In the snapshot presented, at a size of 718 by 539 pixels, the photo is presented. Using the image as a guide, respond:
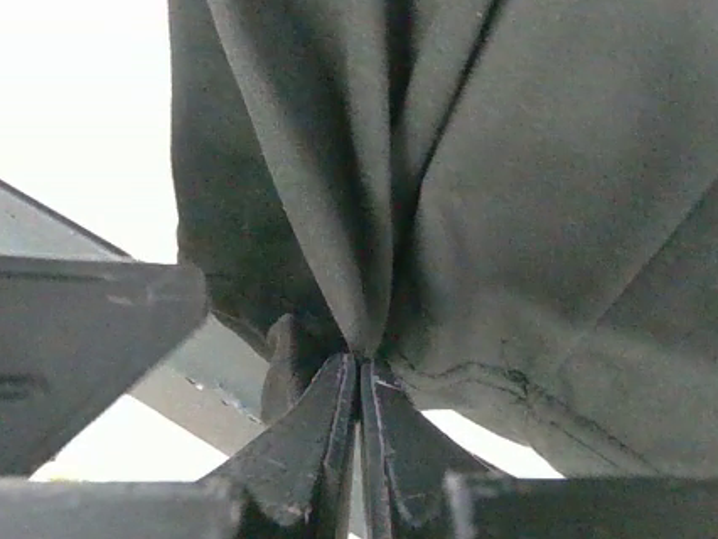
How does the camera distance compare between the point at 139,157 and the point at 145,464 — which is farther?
the point at 145,464

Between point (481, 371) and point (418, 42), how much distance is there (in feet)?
0.299

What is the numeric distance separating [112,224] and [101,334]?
134mm

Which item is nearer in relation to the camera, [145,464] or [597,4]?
[597,4]

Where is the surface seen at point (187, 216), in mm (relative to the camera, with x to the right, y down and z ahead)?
(-49, -15, 191)

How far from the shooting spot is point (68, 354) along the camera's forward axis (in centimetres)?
12.1

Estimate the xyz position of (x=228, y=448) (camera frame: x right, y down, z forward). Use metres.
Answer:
(-0.069, 0.095, 0.350)

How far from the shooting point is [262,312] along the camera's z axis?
203mm

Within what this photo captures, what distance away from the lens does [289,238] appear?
177 millimetres

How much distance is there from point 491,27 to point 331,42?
0.034 m

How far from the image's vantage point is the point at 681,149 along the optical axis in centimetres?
11.2

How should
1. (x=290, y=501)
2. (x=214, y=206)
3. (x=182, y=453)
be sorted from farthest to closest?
(x=182, y=453), (x=214, y=206), (x=290, y=501)

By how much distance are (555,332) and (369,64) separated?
7.5 cm

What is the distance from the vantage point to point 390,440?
3.68 inches

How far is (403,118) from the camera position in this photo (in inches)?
5.32

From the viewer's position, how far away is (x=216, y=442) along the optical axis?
353mm

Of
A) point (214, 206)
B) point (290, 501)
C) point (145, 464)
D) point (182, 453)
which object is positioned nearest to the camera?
point (290, 501)

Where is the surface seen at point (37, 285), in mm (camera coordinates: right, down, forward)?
(-58, 3, 121)

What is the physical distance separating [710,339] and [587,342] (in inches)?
1.04

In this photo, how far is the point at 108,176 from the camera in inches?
8.87

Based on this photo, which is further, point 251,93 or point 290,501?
point 251,93

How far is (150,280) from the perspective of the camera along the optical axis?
12.9cm

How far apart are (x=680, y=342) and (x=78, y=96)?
7.08 inches
